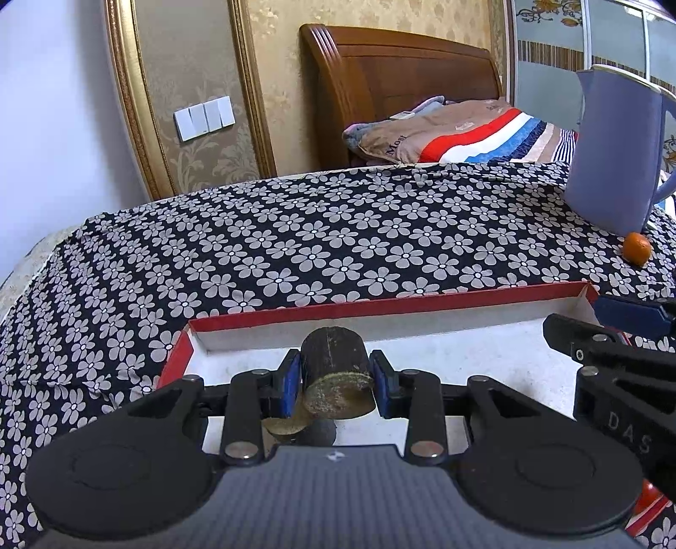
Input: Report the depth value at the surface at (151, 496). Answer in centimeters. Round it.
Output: From where the picture was taken, the surface at (151, 496) is about 4 cm away.
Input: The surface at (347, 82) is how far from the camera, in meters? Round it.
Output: The distance between the lens and the surface at (347, 82) is 0.98 m.
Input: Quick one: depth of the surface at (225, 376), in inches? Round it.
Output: The distance between the lens and the surface at (225, 376) is 8 in.
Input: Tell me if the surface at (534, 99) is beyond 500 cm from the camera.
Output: no
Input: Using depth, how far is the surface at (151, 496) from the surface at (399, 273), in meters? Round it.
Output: The surface at (151, 496) and the surface at (399, 273) sit about 0.27 m from each other.
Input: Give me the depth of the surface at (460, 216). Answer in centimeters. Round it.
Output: The range from the camera to the surface at (460, 216) is 36 cm.
